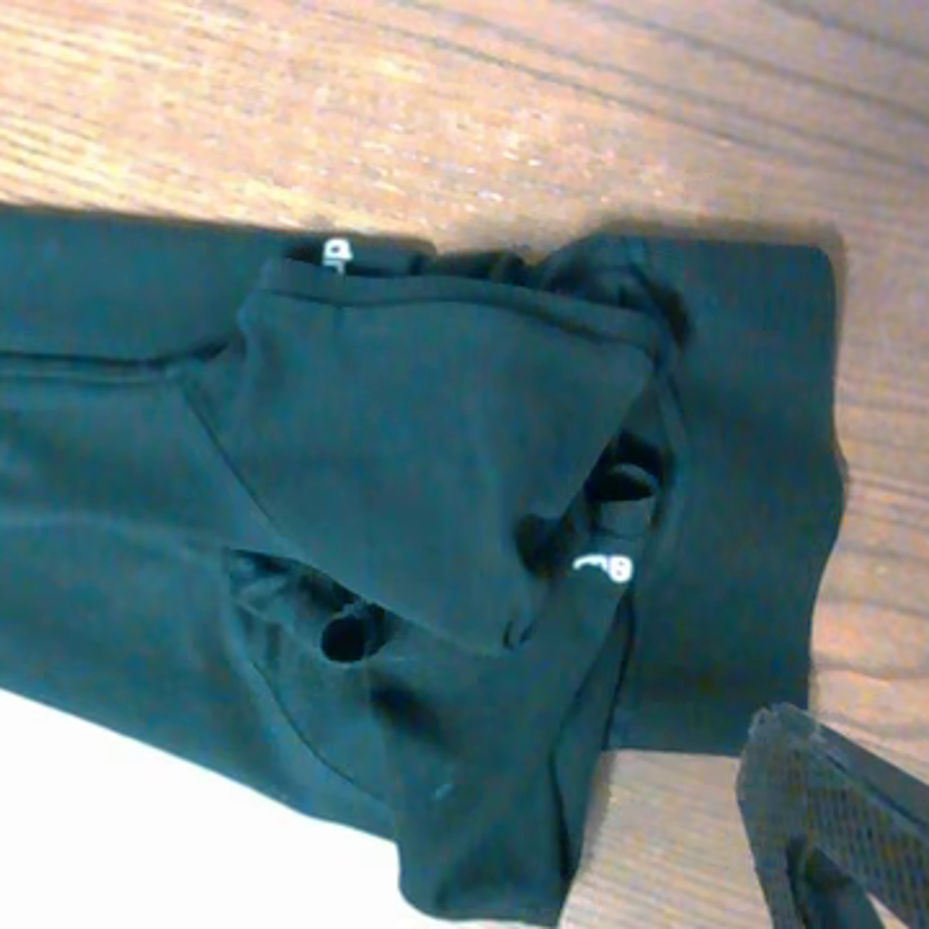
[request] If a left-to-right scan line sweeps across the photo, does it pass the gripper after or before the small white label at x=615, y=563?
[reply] Before
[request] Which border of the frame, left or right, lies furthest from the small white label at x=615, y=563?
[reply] Left
